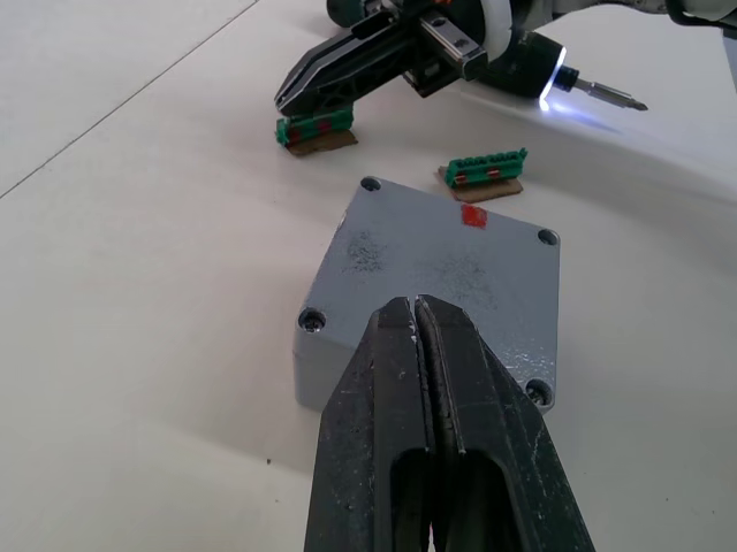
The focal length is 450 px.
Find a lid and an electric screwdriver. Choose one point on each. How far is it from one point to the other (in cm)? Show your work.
Lid: at (455, 261), depth ≈ 14.6 cm
Electric screwdriver: at (541, 73), depth ≈ 27.3 cm
Offset across the image ≈ 14.3 cm
Depth offset = 27.3 − 14.6 = 12.7 cm
Straight-line distance = √(offset across the image² + depth offset²) = √(14.3² + 12.7²) = 19.1 cm
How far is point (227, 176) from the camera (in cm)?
22.6
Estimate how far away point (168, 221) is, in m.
0.203
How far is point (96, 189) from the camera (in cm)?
21.0
